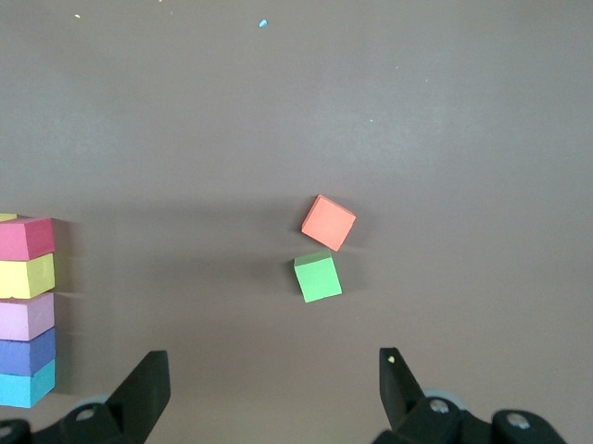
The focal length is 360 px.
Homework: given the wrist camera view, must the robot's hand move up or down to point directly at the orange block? up
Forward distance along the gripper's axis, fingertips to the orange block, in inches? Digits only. 14.6
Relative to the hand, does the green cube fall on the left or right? right
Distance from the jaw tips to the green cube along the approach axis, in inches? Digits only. 14.7
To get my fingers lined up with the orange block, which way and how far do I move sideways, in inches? right by 2.3
